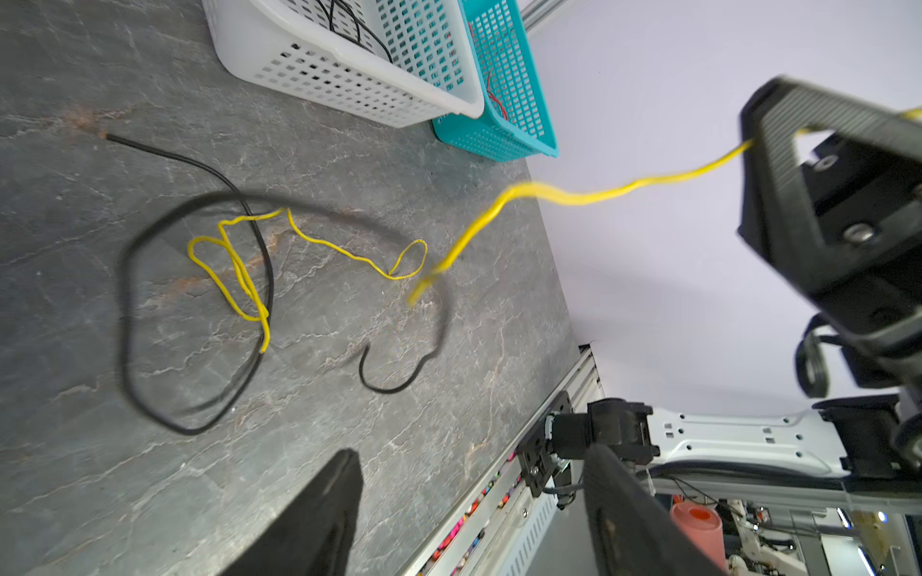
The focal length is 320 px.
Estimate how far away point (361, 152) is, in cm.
34.9
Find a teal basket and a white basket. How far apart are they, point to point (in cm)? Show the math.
Teal basket: pixel (497, 53), depth ~ 61.4 cm
White basket: pixel (276, 44), depth ~ 21.8 cm
Gap in the image plane ~ 31.7 cm
Depth gap = 61.4 - 21.8 = 39.6 cm
Total distance = sqrt(gap in the image plane**2 + depth gap**2) = sqrt(31.7**2 + 39.6**2) = 50.7 cm
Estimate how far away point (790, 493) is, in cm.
57.2
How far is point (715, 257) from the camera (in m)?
0.639
